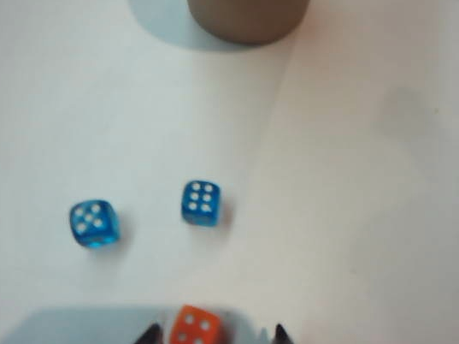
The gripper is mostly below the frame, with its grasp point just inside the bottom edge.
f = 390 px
Estimate how far the orange die sits to the left or right of the gripper tips.
Answer:
The left/right displacement of the orange die relative to the tool tip is 0.7 cm left.
Camera-to-orange die range?
Answer:
Measured from the camera, the orange die is 10.8 cm away.
